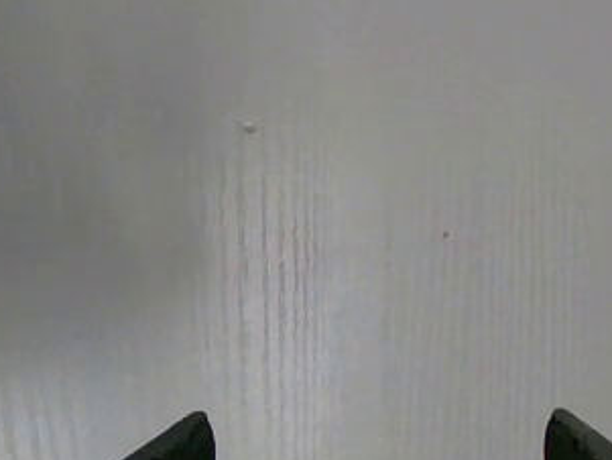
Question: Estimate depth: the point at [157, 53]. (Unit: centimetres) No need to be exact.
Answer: The depth is 20 centimetres.

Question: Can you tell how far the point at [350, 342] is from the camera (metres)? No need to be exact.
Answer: Roughly 0.23 metres.

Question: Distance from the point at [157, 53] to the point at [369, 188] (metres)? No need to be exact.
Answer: About 0.06 metres, straight-line.

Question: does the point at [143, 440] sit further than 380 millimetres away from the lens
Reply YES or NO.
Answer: NO

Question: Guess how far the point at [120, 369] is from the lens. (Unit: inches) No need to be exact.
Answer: Roughly 8 inches from the viewpoint.

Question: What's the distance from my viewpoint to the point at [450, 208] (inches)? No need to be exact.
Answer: Around 9 inches.

